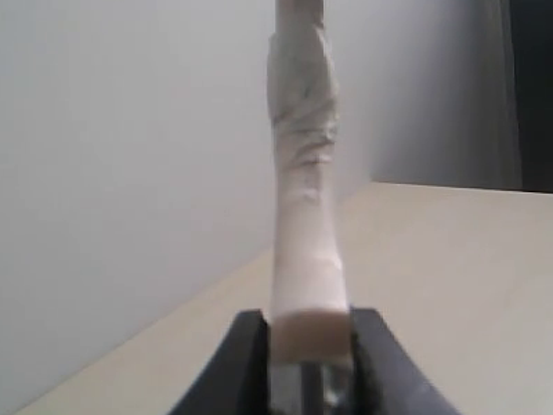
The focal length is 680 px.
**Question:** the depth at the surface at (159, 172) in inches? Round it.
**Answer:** Roughly 29 inches from the viewpoint.

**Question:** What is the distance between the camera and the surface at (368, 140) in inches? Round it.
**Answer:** It's roughly 41 inches from the lens.

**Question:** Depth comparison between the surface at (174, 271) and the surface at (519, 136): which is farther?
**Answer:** The surface at (519, 136) is more distant.

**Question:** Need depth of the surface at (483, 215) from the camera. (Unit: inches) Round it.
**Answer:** I'd say 35 inches.

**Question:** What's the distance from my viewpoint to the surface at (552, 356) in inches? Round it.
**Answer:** Roughly 23 inches from the viewpoint.

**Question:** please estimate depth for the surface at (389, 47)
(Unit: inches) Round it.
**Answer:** It's about 42 inches away.

